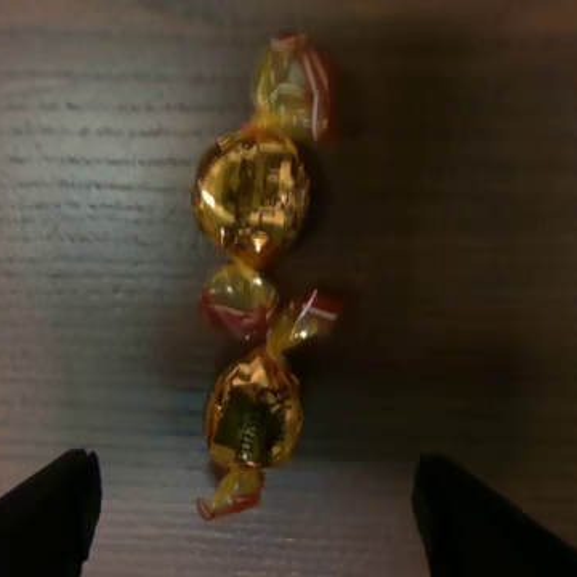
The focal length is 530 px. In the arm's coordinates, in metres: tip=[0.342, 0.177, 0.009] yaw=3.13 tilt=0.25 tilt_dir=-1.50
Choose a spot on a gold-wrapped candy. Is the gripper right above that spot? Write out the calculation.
Gold-wrapped candy: pixel (254, 406)
Going straight down, the gripper lands at: (266, 424)
Error right in the image: about -0.003 m
Error up in the image: about 0.004 m
Image right, in the arm's axes = (cos(yaw), sin(yaw)) = (cos(3.13), sin(3.13)) = (-1.000, 0.012)
Image up, in the arm's axes = (-sin(yaw), cos(yaw)) = (-0.012, -1.000)
Move = error right * image right + error up * image up = -0.003 * (-1.000, 0.012) + 0.004 * (-0.012, -1.000) = (0.003, -0.004) m
New position = tip + move = (0.342, 0.177) + (0.003, -0.004) = (0.345, 0.173) m
Distance to move = sqrt(0.003^2 + (-0.004)^2) = 0.005 m
Lined up (within 0.02 m)? 0.005 < 0.02, so yes
